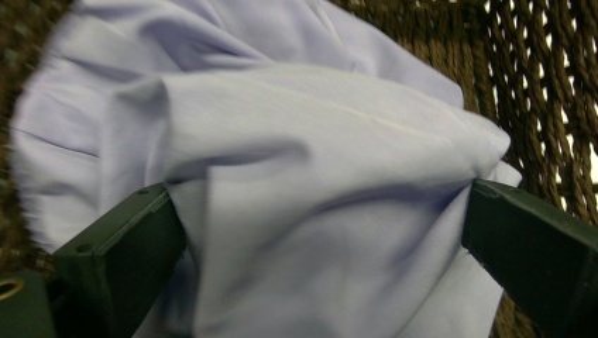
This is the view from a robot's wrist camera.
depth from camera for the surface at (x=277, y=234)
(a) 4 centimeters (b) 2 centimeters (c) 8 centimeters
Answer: (c)
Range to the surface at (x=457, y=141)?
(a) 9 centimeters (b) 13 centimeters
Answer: (a)
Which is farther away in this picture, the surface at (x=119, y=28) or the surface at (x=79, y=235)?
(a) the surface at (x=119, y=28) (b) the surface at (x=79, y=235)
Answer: (a)
